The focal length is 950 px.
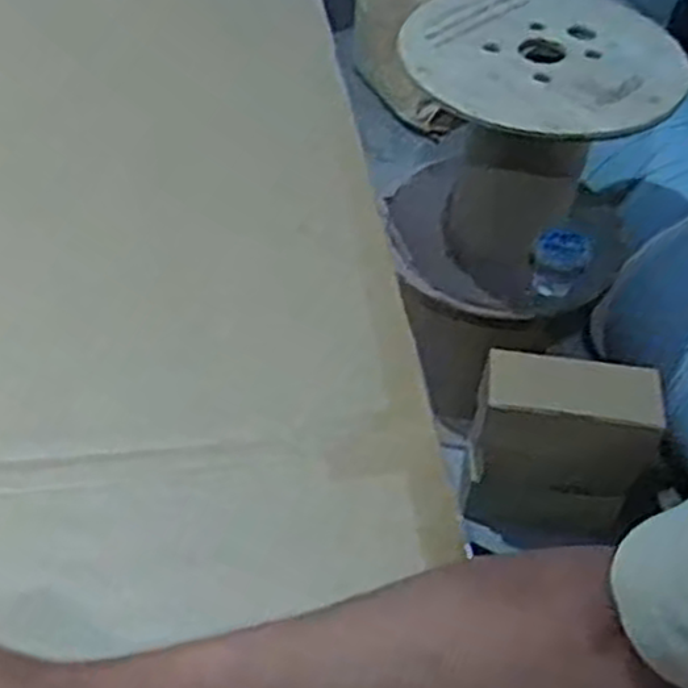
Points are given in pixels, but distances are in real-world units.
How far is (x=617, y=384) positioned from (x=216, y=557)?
2.615 ft

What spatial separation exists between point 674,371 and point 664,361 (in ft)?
0.058

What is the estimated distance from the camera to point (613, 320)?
4.189 feet

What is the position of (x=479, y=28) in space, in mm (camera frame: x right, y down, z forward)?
(164, -384, 1174)

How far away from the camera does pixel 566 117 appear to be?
110.1 centimetres

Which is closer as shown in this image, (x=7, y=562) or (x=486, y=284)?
(x=7, y=562)

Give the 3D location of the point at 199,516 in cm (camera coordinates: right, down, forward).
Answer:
(-8.2, 9.7, 53.1)

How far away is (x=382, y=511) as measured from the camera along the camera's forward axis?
0.528 meters

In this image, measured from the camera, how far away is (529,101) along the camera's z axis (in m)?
1.089

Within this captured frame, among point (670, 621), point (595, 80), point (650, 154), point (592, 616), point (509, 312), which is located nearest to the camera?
point (670, 621)

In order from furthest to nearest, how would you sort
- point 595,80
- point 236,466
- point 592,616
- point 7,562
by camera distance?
point 595,80 → point 236,466 → point 7,562 → point 592,616

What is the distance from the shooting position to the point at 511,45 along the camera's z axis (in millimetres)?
1176

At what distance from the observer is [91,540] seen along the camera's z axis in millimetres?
515

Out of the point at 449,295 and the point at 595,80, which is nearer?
the point at 595,80

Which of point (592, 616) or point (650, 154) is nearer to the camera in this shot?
point (592, 616)

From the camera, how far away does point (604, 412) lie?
3.866 feet

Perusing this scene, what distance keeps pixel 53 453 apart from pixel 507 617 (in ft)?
0.909

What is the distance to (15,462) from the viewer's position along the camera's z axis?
541 mm

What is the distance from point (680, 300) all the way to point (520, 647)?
950mm

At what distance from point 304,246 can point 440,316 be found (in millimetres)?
617

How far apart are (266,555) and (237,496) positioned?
0.039 metres

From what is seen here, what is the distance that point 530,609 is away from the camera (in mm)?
429

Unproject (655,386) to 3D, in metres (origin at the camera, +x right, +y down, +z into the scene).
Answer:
(0.385, 0.052, 1.211)
